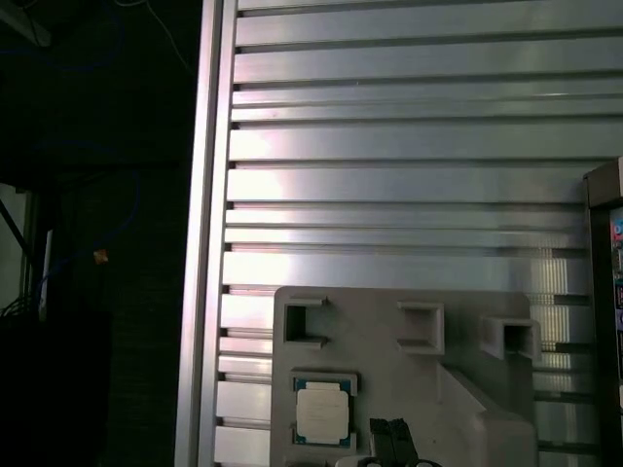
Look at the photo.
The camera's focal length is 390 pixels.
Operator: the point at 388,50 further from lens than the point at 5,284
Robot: no
